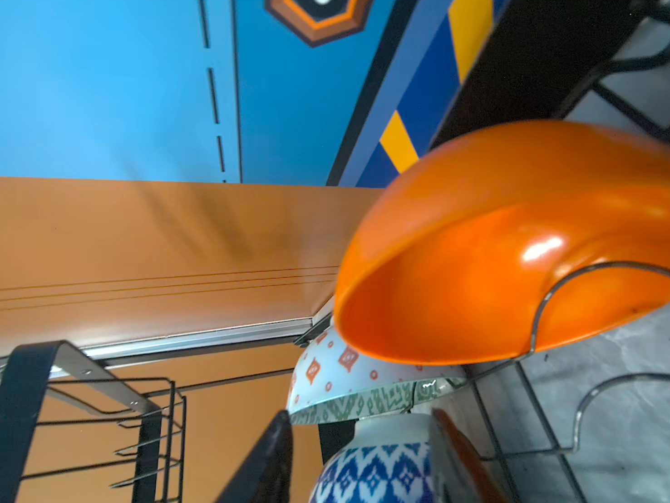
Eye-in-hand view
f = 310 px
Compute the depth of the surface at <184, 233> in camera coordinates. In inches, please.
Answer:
11.6 inches.
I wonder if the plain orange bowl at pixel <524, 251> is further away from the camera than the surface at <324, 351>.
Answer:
No.
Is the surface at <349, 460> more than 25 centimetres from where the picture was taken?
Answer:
No.
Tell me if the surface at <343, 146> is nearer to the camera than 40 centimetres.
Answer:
Yes.
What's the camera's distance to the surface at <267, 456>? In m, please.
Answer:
0.075 metres.
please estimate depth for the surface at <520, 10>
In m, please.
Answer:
0.080 metres.
